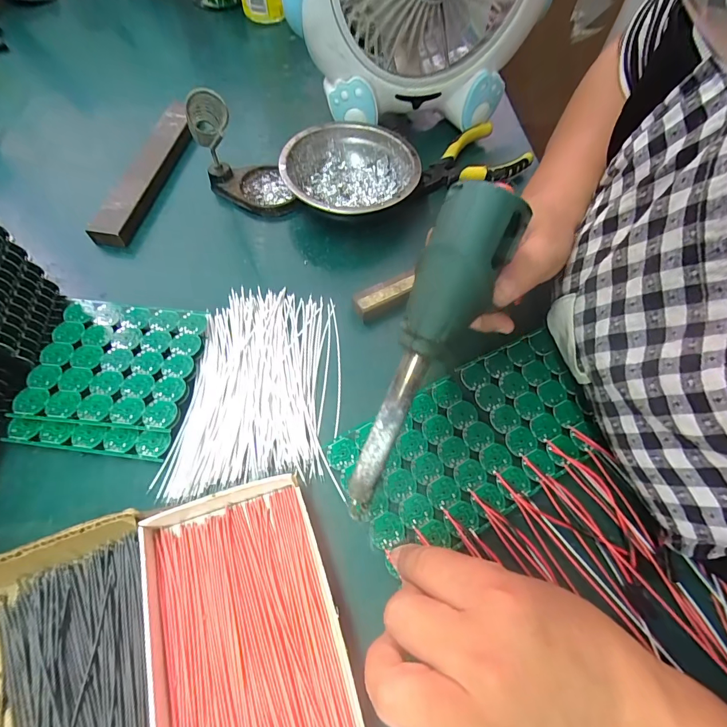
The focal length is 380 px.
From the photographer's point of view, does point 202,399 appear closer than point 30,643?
No

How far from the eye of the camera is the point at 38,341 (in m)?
0.29

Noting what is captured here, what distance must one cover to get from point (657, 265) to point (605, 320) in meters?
0.04

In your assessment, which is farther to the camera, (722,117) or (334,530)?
(334,530)

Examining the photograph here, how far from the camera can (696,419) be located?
17.1 centimetres

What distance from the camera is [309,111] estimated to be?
47.0 centimetres

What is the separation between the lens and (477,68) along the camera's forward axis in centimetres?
37.3

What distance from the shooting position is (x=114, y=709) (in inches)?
7.43

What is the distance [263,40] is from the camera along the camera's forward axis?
0.47 metres

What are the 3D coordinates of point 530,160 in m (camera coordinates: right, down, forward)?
(0.171, -0.209, 0.394)

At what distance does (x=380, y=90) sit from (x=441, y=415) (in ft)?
1.04

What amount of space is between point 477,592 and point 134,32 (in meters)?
0.84

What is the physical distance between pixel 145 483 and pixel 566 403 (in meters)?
0.30

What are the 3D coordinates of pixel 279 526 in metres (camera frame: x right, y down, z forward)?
(-0.052, 0.101, 0.238)

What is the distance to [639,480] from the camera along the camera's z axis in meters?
0.21

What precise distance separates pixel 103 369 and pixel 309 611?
214 mm

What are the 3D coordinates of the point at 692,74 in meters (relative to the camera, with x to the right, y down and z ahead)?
(0.159, -0.140, 0.185)

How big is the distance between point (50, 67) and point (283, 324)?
0.69 m

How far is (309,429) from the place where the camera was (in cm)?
26.9

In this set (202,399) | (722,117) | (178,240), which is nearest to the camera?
(722,117)

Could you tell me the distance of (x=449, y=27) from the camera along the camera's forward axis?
1.145 ft

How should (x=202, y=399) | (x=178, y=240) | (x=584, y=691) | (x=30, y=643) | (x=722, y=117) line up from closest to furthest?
(x=584, y=691) < (x=722, y=117) < (x=30, y=643) < (x=202, y=399) < (x=178, y=240)
